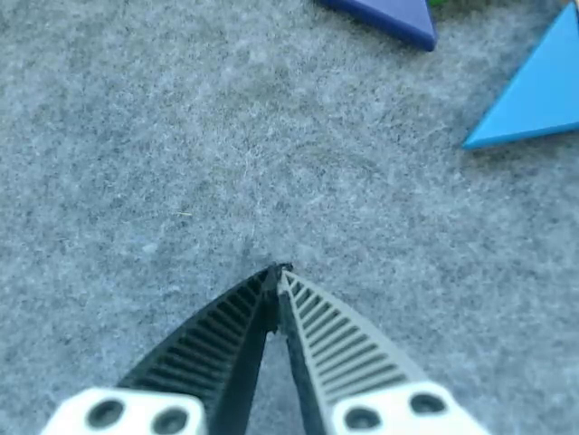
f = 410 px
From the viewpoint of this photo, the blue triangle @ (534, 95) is 115 mm away.
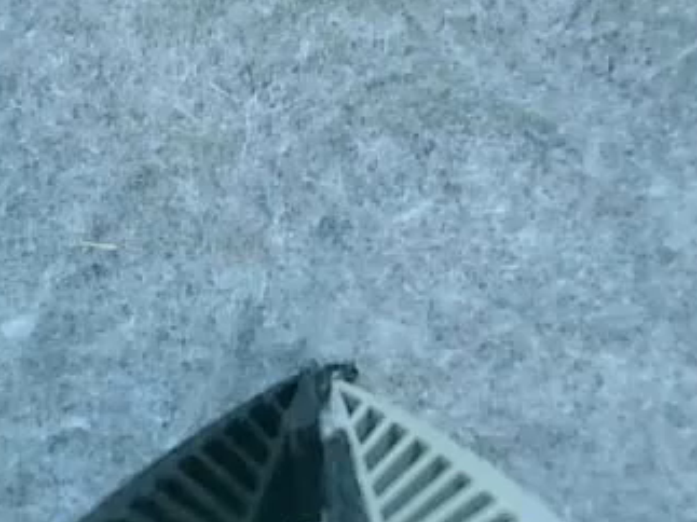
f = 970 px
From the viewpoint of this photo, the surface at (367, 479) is 104 mm away.
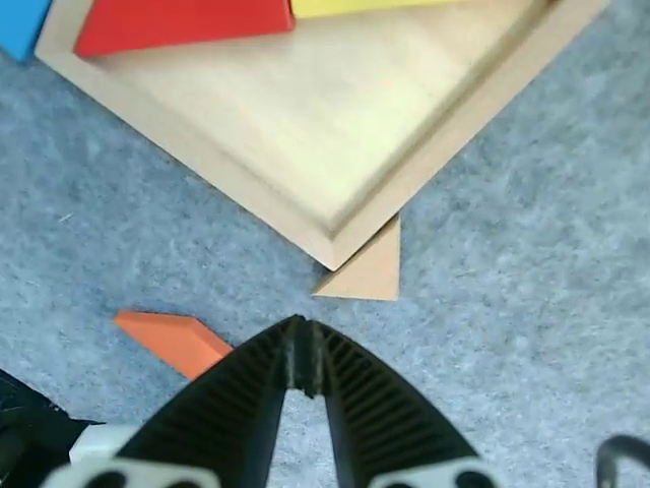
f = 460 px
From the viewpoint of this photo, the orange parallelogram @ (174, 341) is 204 mm away.
